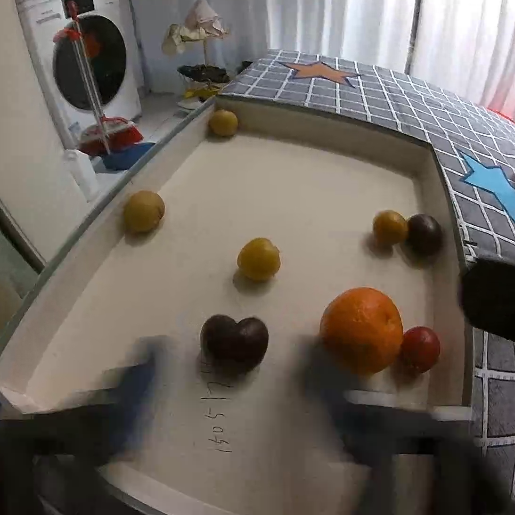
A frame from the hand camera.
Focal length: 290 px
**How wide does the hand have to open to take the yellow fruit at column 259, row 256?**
21mm

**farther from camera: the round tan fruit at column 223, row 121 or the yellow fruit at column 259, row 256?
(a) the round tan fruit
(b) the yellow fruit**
a

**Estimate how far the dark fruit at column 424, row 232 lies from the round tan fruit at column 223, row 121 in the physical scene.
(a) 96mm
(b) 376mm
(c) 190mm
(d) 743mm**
c

